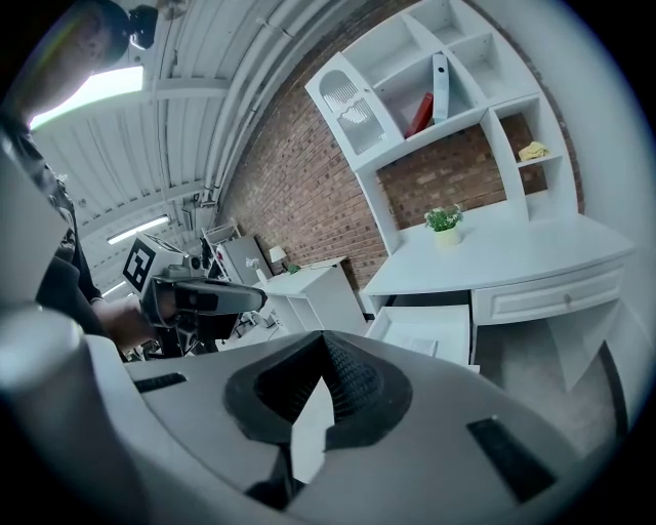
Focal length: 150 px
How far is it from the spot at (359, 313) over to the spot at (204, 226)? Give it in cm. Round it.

Approximately 455 centimeters

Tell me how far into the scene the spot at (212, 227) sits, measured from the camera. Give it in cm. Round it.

Approximately 387 centimeters

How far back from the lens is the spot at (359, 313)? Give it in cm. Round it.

Approximately 146 centimeters

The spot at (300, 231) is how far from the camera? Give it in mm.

Approximately 1730 millimeters

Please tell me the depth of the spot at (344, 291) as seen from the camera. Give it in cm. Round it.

Approximately 136 centimeters

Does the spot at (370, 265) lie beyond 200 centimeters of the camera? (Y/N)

N

